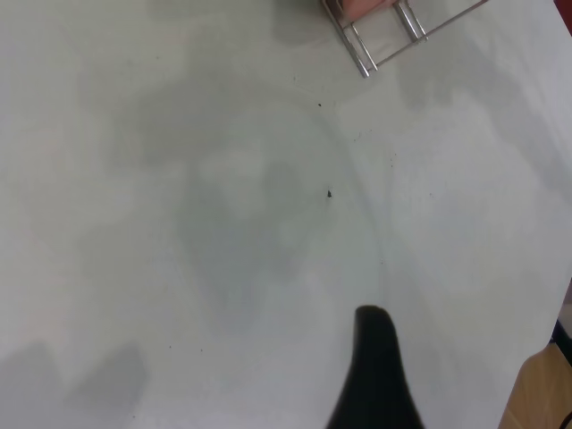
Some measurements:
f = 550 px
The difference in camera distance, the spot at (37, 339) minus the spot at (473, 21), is -30.4cm.
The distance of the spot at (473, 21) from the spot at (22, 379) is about 50.2cm.
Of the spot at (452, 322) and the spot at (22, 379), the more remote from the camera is the spot at (452, 322).
